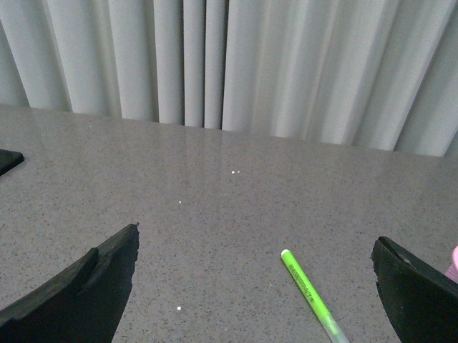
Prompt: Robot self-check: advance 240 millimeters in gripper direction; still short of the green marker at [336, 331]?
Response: no

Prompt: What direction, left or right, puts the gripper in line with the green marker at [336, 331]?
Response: Right for the green marker at [336, 331].

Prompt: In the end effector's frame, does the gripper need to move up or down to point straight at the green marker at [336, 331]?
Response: It's down.

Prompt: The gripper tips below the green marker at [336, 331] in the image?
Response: No.

